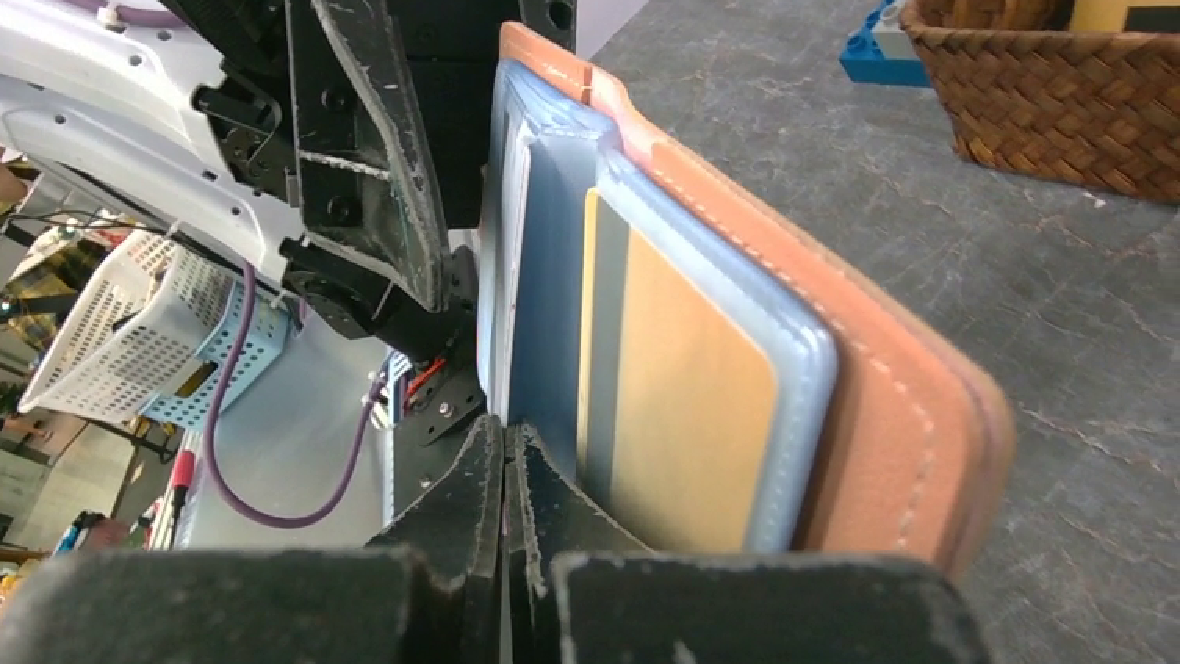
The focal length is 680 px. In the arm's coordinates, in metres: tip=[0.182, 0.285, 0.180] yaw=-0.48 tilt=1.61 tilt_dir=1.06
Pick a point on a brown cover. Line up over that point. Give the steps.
Brown cover: pixel (914, 454)
Where the gripper would land: (829, 635)
Error right in the picture ≈ 0.075 m
Error up in the picture ≈ -0.053 m, ignoring height (the point only appears above the landing spot because of the viewpoint)
Picture right, in the arm's axes = (cos(yaw), sin(yaw)) = (cos(-0.48), sin(-0.48)) = (0.887, -0.462)
Picture up, in the arm's axes = (-sin(yaw), cos(yaw)) = (0.462, 0.887)
Move = error right * picture right + error up * picture up = 0.075 * (0.887, -0.462) + (-0.053) * (0.462, 0.887) = (0.042, -0.082) m
New position = tip + move = (0.182, 0.285) + (0.042, -0.082) = (0.224, 0.203) m
Distance to move = sqrt(0.042^2 + (-0.082)^2) = 0.092 m
Lined up already (within 0.02 m)? 0.092 >= 0.02, so no
